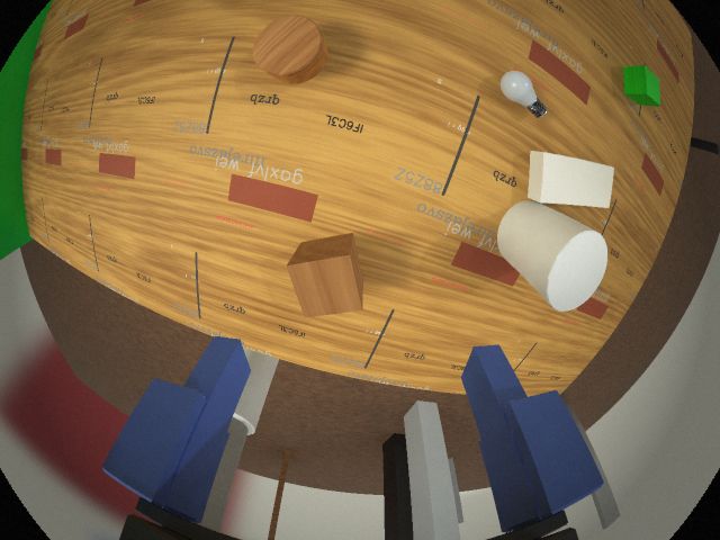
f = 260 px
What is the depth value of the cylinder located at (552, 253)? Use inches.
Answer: 5.1 in.
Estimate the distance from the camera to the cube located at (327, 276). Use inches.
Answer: 6.9 in.
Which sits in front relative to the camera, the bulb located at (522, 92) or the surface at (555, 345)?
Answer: The bulb located at (522, 92).
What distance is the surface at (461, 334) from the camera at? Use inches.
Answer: 10.1 in.
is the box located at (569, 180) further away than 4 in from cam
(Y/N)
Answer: Y.
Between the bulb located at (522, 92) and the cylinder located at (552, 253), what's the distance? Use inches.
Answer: 4.6 in.
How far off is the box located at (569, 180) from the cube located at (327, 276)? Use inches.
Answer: 8.5 in.
